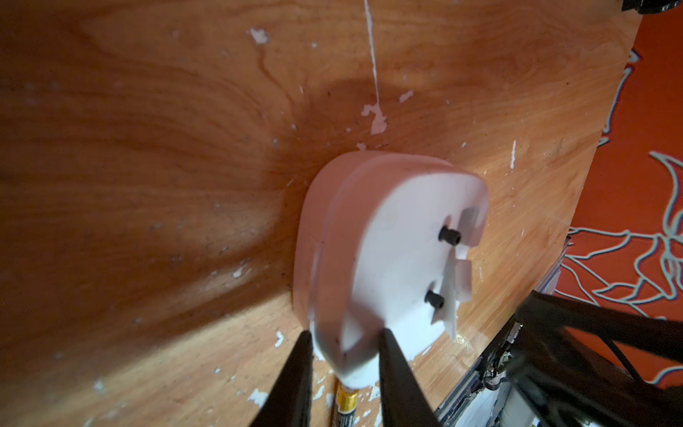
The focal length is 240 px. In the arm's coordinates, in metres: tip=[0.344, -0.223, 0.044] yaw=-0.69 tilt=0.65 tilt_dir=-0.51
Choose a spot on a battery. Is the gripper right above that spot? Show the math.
Battery: pixel (349, 402)
Spot straight below the gripper: (345, 342)
Gap right in the picture ≈ 0.018 m
Gap up in the picture ≈ -0.076 m
Picture right, in the arm's axes = (cos(yaw), sin(yaw)) = (cos(-0.69), sin(-0.69)) = (0.771, -0.637)
Picture up, in the arm's axes = (-sin(yaw), cos(yaw)) = (0.637, 0.771)
Move = gap right * picture right + gap up * picture up = 0.018 * (0.771, -0.637) + (-0.076) * (0.637, 0.771) = (-0.035, -0.070) m
New position = tip + move = (0.344, -0.223) + (-0.035, -0.070) = (0.309, -0.293) m
Length of the move = sqrt((-0.035)^2 + (-0.070)^2) = 0.078 m
Lined up (within 0.02 m)? 0.078 >= 0.02, so no
